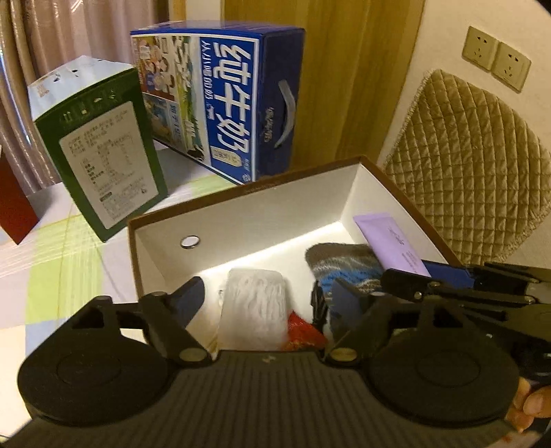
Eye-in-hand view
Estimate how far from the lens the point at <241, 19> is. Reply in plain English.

The depth is 31.1 centimetres.

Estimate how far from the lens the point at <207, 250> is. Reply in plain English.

The depth is 26.1 centimetres.

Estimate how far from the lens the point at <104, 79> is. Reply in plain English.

The depth is 18.9 centimetres.

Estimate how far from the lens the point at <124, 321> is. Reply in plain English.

The depth is 8.2 centimetres.

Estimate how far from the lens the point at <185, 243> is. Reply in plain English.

The depth is 23.7 centimetres.

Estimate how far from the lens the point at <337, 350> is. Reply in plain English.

The depth is 6.2 centimetres.

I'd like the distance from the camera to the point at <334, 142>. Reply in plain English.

It's roughly 62.3 centimetres from the lens.

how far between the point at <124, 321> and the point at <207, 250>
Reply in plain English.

It's about 18.0 centimetres.

